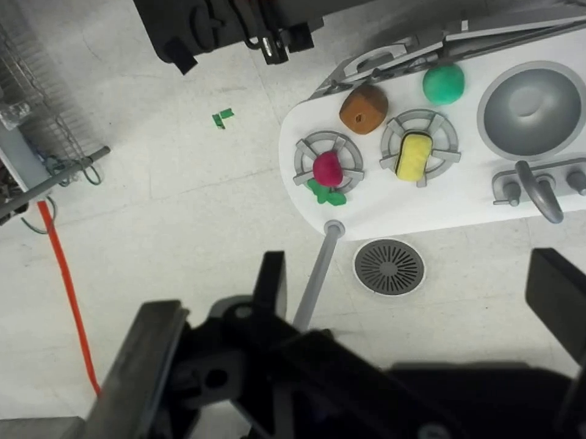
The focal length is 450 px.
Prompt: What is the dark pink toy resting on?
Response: The dark pink toy is resting on the left grey burner.

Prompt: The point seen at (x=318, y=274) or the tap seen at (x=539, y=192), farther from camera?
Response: The point seen at (x=318, y=274)

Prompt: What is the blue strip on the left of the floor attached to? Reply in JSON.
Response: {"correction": "The strip on the left is orange-red, not blue", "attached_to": "it seems to meet a grey metal bar at its upper end"}

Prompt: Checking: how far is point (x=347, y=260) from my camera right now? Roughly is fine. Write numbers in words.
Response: Five feet

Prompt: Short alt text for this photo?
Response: A robot's wrist view looking down on a toy kitchen counter with play food, burners and a sink.

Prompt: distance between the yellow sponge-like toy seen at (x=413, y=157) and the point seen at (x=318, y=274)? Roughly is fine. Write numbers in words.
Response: One foot

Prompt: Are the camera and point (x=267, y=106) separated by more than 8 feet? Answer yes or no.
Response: No

